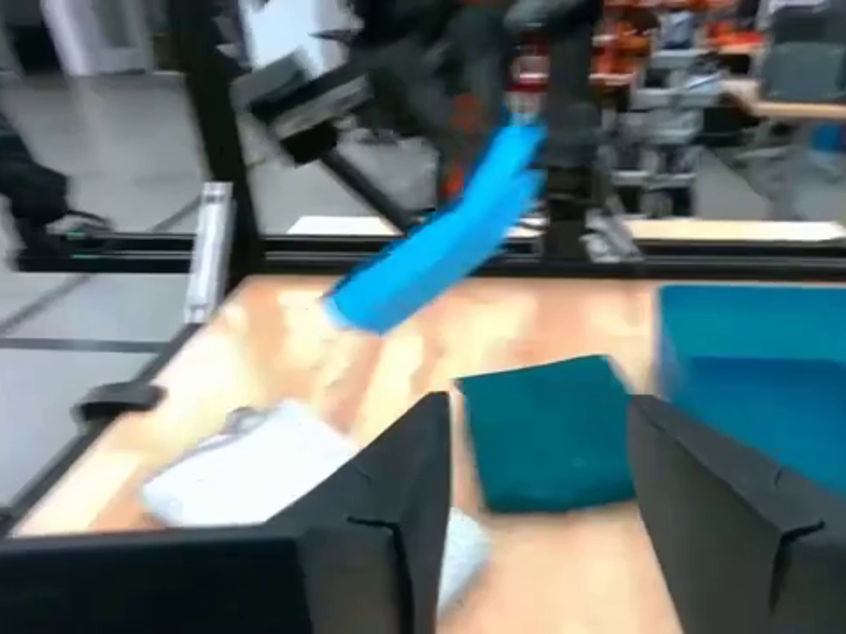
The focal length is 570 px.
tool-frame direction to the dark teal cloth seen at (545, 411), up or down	down
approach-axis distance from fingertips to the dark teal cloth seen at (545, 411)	26 centimetres
